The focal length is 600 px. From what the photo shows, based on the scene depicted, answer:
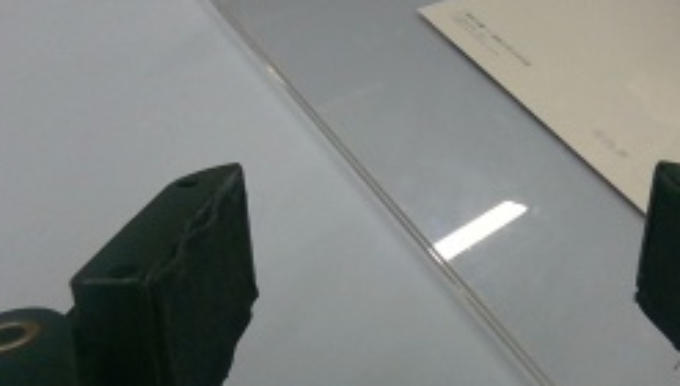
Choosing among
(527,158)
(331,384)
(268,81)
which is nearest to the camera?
(331,384)

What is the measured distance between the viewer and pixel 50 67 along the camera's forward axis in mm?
228

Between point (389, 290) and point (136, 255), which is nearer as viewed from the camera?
point (136, 255)

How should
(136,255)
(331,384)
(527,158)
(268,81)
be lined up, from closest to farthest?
(136,255) < (331,384) < (527,158) < (268,81)

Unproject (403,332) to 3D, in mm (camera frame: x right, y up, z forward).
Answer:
(17, -37, 158)

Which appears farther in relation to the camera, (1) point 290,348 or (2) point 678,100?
(2) point 678,100

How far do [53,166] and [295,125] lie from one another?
7.6cm

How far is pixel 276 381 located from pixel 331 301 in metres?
0.027

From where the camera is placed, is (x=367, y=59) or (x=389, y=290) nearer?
(x=389, y=290)

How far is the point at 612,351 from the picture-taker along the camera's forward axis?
15.3 centimetres

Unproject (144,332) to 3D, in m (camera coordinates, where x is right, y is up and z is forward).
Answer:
(-0.023, -0.017, 0.074)

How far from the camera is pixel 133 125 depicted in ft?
0.686

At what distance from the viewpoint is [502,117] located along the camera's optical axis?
0.708 ft

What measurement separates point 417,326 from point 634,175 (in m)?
0.098

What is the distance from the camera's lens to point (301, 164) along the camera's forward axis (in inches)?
7.82

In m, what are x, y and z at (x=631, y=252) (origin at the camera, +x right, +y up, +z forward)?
(0.090, -0.018, 0.175)

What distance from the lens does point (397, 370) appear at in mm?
150

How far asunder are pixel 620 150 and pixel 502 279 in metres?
0.075

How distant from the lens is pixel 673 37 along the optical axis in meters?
0.253

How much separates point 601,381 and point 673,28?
185 millimetres

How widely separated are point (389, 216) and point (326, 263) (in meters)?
0.026

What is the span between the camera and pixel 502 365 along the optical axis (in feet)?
0.494

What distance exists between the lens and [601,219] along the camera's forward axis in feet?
0.603
